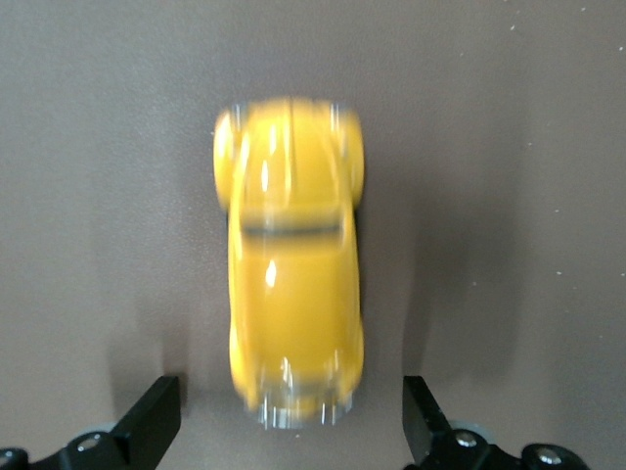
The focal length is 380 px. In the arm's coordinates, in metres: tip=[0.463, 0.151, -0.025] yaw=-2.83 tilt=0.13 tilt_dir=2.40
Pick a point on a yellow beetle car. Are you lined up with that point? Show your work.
Yellow beetle car: at (288, 154)
Spot straight below the gripper: (292, 382)
Offset right in the picture ≈ 0.003 m
Offset up in the picture ≈ 0.096 m
Picture right, in the arm's axes = (cos(yaw), sin(yaw)) = (cos(-2.83), sin(-2.83)) = (-0.952, -0.307)
Picture up, in the arm's axes = (-sin(yaw), cos(yaw)) = (0.307, -0.952)
Move = offset right · picture right + offset up · picture up = 0.003 · (-0.952, -0.307) + 0.096 · (0.307, -0.952) = (0.027, -0.092) m
Target = tip + move = (0.463, 0.151) + (0.027, -0.092) = (0.490, 0.059) m
Distance to move = √(0.027² + (-0.092)²) = 0.096 m
Lined up (within 0.02 m)? 0.096 ≥ 0.02, so no
